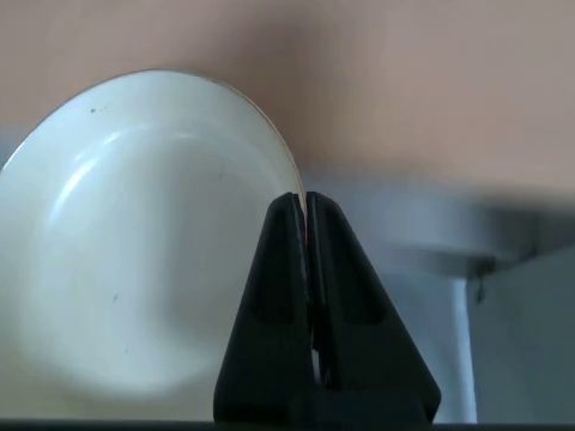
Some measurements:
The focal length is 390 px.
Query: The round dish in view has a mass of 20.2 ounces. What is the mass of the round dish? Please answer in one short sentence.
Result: The mass of the round dish is 20.2 ounces.
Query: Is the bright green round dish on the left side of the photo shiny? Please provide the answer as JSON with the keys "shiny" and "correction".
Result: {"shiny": true, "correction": "The round dish is off-white, not bright green."}
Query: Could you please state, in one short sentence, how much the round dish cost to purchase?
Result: The price of the dish cannot be determined from the photo.
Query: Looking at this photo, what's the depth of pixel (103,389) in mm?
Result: 158 mm
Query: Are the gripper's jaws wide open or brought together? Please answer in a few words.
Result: Brought together.
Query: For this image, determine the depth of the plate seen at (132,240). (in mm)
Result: 172 mm
